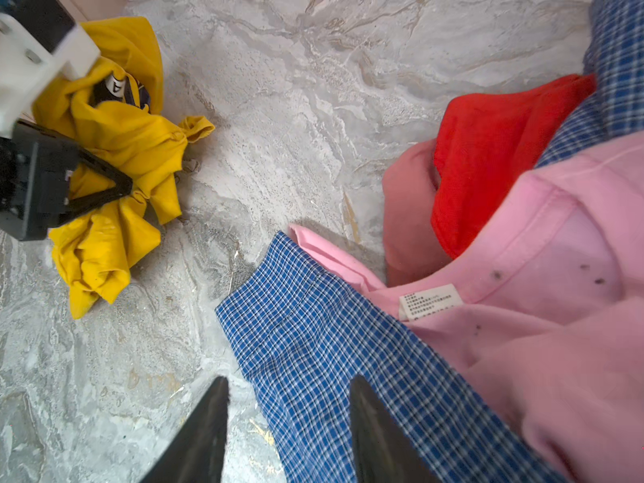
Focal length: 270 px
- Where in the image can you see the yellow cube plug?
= No yellow cube plug in this image.
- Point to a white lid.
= No white lid in this image.
- Point to a yellow cloth, then give the depth in cm.
= <116, 130>, 20.4 cm
